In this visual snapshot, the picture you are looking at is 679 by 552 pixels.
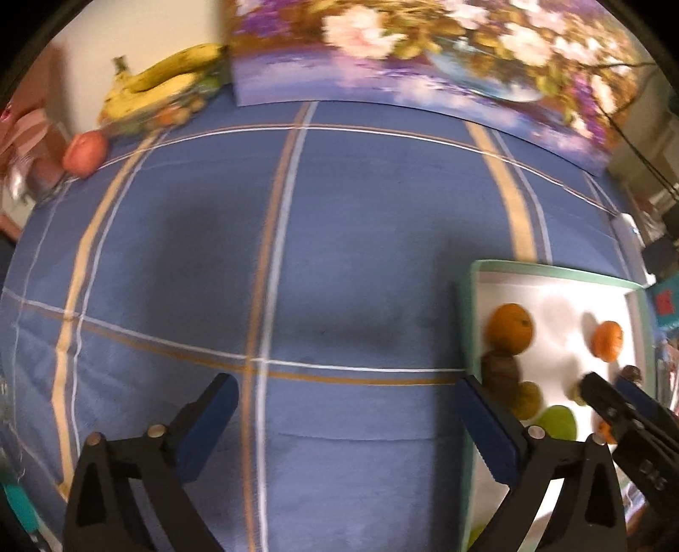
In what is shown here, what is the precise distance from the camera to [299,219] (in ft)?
0.61

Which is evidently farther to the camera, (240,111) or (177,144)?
(240,111)

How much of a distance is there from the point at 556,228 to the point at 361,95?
0.865ft

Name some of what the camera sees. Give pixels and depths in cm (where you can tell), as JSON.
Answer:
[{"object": "red fruit", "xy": [85, 151]}, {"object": "tray", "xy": [471, 323], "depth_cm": 14.2}]

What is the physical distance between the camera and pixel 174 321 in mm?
159

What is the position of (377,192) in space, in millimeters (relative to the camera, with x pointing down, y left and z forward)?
(-84, -27, 195)

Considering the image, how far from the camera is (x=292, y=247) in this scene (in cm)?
17.8

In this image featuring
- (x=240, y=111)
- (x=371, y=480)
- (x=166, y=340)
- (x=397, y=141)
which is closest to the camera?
(x=371, y=480)

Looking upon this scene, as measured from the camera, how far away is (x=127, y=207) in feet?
0.62

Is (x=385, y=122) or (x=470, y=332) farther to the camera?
(x=385, y=122)

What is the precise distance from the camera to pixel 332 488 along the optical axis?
130mm

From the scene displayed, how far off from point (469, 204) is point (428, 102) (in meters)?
0.16

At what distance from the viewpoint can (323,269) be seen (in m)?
0.17

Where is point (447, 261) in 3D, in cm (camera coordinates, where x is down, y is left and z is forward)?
(-2.7, -7.6, 17.8)

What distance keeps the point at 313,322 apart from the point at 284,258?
50mm

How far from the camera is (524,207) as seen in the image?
197mm

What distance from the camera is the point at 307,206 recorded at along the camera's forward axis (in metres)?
0.19

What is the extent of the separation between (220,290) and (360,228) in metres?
0.11
